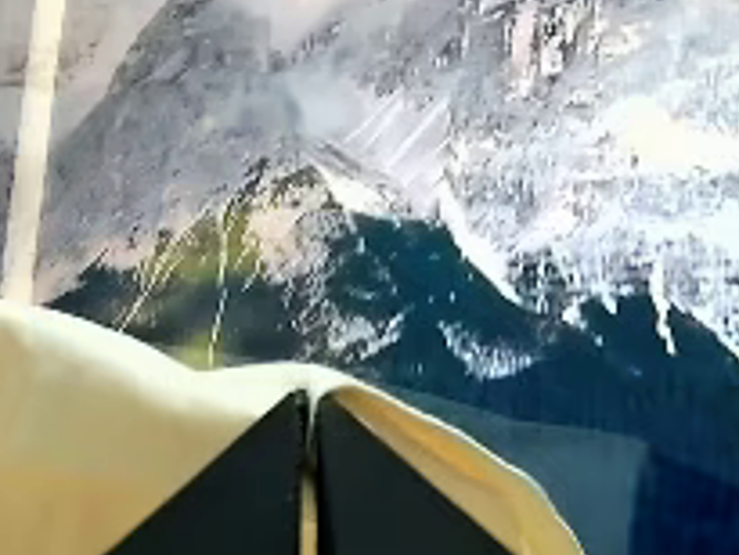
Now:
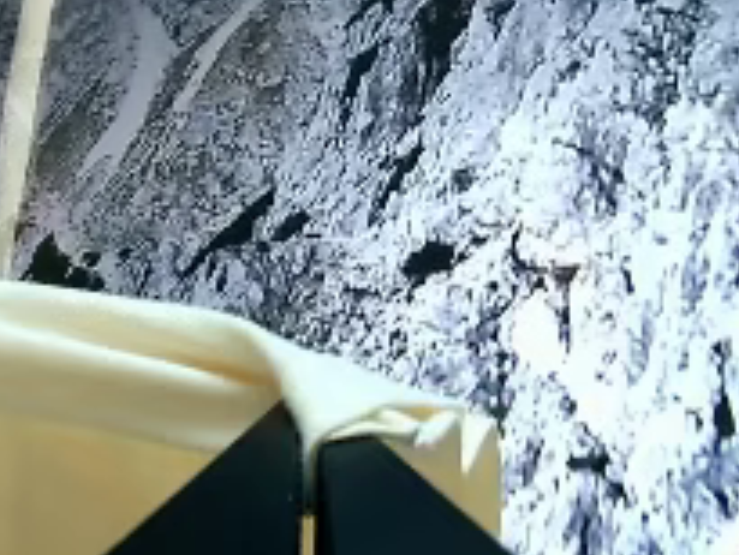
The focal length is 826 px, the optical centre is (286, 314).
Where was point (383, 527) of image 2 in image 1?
on the gripper
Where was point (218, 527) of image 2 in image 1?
on the gripper
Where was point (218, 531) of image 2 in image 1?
on the gripper
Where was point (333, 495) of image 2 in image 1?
on the gripper
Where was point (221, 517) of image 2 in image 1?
on the gripper
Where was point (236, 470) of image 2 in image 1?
on the gripper
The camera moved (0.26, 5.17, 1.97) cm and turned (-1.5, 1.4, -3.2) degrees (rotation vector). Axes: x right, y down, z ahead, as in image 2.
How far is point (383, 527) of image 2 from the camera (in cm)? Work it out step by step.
Match in image 1: it moves with the camera, so can't triangulate
Estimated depth ≈ 10.7 cm
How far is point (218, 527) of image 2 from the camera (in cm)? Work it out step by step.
Match in image 1: it moves with the camera, so can't triangulate
Estimated depth ≈ 10.6 cm
